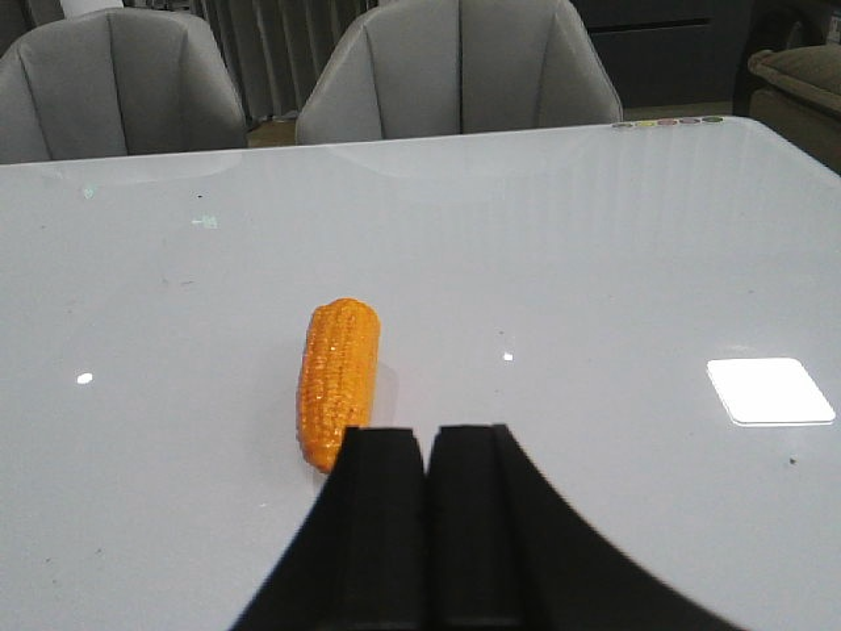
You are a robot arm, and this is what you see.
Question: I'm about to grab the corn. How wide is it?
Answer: Around 0.042 m across.

